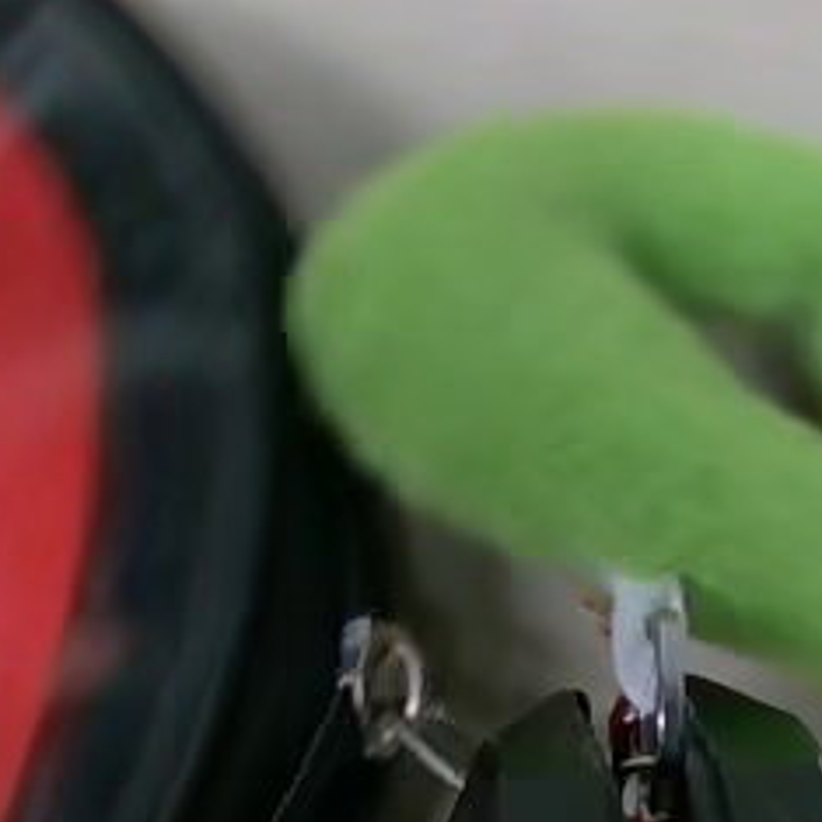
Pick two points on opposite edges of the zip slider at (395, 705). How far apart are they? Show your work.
True size ≈ 1.4 cm
Edges: (357, 621), (425, 771)
Apparent size = √((425 − 357)² + (771 − 621)²) = 165 px
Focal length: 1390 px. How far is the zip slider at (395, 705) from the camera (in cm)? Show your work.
Depth = focal length × true size ÷ apparent size = 1390 × 1.4 ÷ 165 = 11.8 cm
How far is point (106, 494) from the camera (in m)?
0.12
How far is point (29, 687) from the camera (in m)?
0.12
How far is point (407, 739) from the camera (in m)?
0.12
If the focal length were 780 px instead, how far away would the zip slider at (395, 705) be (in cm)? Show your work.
Depth = focal length × true size ÷ apparent size = 780 × 1.4 ÷ 165 = 6.6 cm
